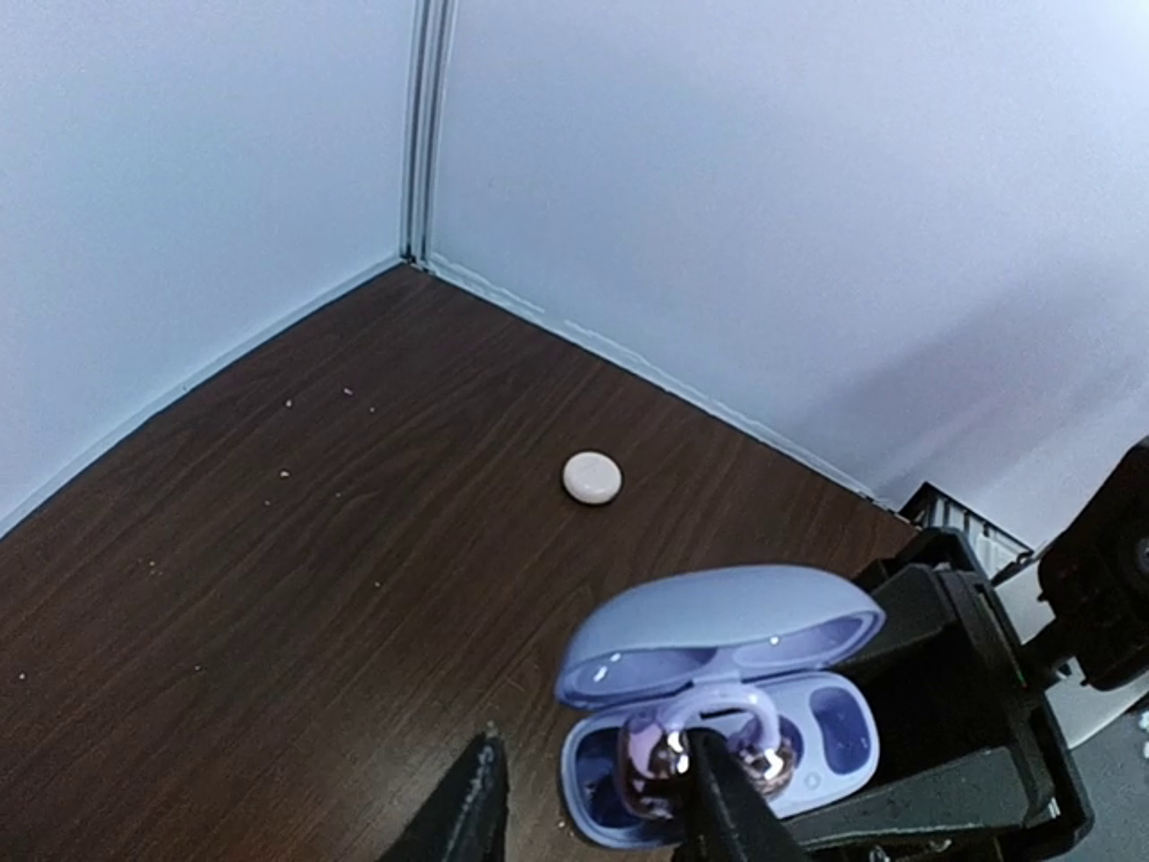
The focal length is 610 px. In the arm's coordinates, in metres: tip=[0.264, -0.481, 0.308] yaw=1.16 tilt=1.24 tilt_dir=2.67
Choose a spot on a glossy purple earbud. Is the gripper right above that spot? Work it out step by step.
Glossy purple earbud: at (652, 771)
Spot straight below the gripper: (596, 763)
Offset right in the image ~ 0.007 m
Offset up in the image ~ -0.004 m
Image right, in the arm's axes = (cos(yaw), sin(yaw)) = (cos(1.16), sin(1.16)) = (0.399, 0.917)
Image up, in the arm's axes = (-sin(yaw), cos(yaw)) = (-0.917, 0.399)
Move = offset right * image right + offset up * image up = 0.007 * (0.399, 0.917) + (-0.004) * (-0.917, 0.399) = (0.006, 0.005) m
Goal = tip + move = (0.264, -0.481) + (0.006, 0.005) = (0.270, -0.476) m
Length of the move = sqrt(0.006**2 + 0.005**2) = 0.008 m
Lined up (within 0.02 m)? 0.008 < 0.02, so yes
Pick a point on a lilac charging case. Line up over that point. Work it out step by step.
Lilac charging case: at (763, 627)
Spot straight below the gripper: (596, 763)
Offset right in the image ~ 0.024 m
Offset up in the image ~ 0.018 m
Image right, in the arm's axes = (cos(yaw), sin(yaw)) = (cos(1.16), sin(1.16)) = (0.399, 0.917)
Image up, in the arm's axes = (-sin(yaw), cos(yaw)) = (-0.917, 0.399)
Move = offset right * image right + offset up * image up = 0.024 * (0.399, 0.917) + 0.018 * (-0.917, 0.399) = (-0.007, 0.029) m
Goal = tip + move = (0.264, -0.481) + (-0.007, 0.029) = (0.257, -0.452) m
Length of the move = sqrt((-0.007)**2 + 0.029**2) = 0.030 m
Lined up already (within 0.02 m)? 0.030 >= 0.02, so no
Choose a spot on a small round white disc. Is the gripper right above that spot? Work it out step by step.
Small round white disc: at (593, 476)
Spot straight below the gripper: (596, 763)
Offset right in the image ~ 0.044 m
Offset up in the image ~ 0.322 m
Image right, in the arm's axes = (cos(yaw), sin(yaw)) = (cos(1.16), sin(1.16)) = (0.399, 0.917)
Image up, in the arm's axes = (-sin(yaw), cos(yaw)) = (-0.917, 0.399)
Move = offset right * image right + offset up * image up = 0.044 * (0.399, 0.917) + 0.322 * (-0.917, 0.399) = (-0.278, 0.169) m
Goal = tip + move = (0.264, -0.481) + (-0.278, 0.169) = (-0.014, -0.312) m
Length of the move = sqrt((-0.278)**2 + 0.169**2) = 0.325 m
Lined up (within 0.02 m)? 0.325 >= 0.02, so no
